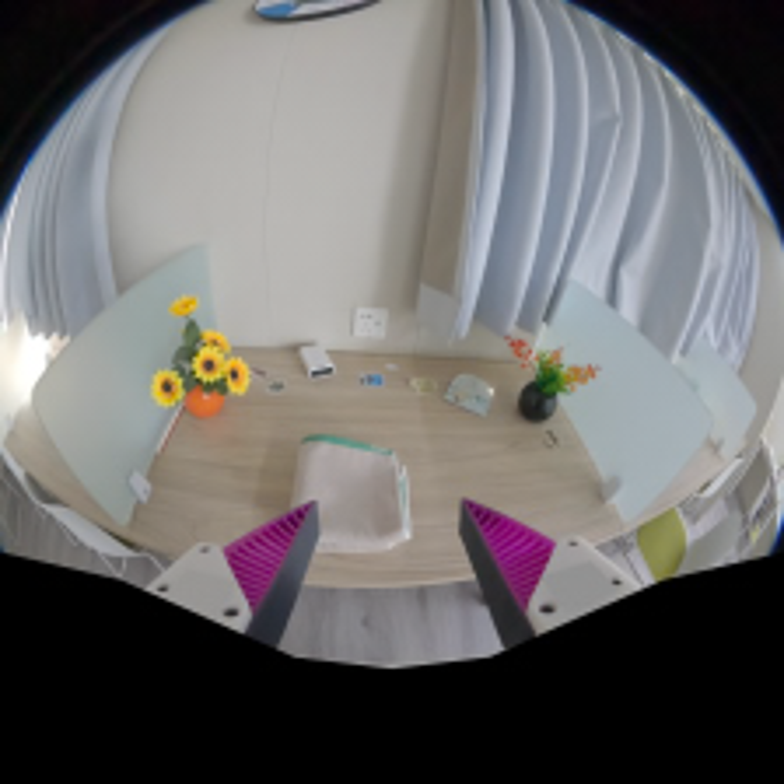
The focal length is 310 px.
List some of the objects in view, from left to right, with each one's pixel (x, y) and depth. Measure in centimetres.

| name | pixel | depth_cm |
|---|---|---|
| yellow sunflower | [166, 386] | 43.6 |
| yellow sunflower | [183, 306] | 43.6 |
| orange vase | [201, 404] | 54.7 |
| yellow sunflower | [208, 365] | 48.2 |
| yellow sunflower | [211, 337] | 52.3 |
| yellow sunflower | [236, 372] | 53.2 |
| white box | [316, 362] | 75.6 |
| folded beige cloth | [362, 491] | 45.7 |
| white wall socket | [365, 320] | 79.8 |
| black vase | [533, 404] | 69.3 |
| frosted glass partition | [642, 421] | 47.1 |

